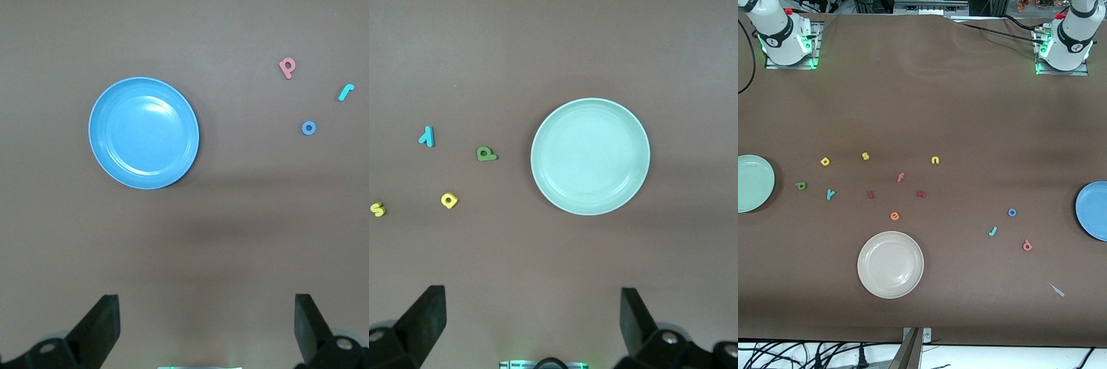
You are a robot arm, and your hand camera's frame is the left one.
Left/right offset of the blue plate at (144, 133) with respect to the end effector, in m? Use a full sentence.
The TCP must translate sideways to align with the blue plate at (144, 133), by 0.14 m to the left.
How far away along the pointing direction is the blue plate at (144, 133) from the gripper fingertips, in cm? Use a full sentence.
Along the gripper's pointing direction, the blue plate at (144, 133) lies ahead of the fingertips by 39 cm.
